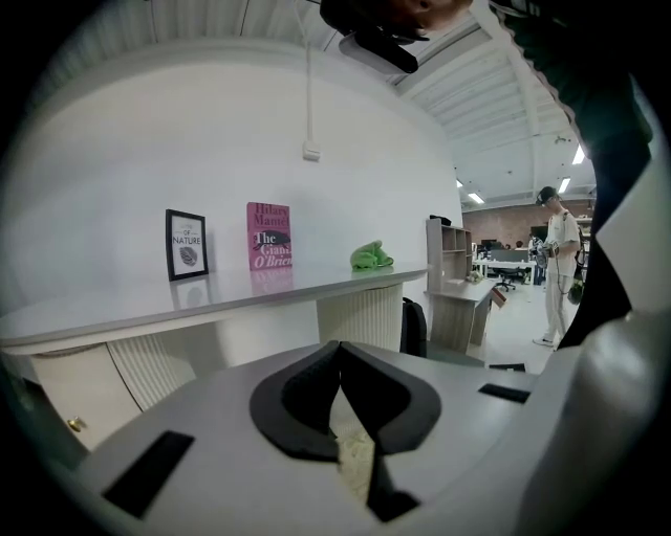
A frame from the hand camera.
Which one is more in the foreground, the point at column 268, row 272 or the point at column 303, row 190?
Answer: the point at column 268, row 272
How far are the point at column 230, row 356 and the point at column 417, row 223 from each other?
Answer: around 142.0 centimeters
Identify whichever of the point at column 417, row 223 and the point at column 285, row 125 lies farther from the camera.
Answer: the point at column 417, row 223
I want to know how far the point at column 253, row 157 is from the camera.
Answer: around 57.3 centimeters
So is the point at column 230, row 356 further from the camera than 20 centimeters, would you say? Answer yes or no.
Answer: yes
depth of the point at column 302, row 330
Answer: around 71.2 centimeters
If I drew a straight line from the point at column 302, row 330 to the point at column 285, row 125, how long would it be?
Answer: around 103.0 centimeters
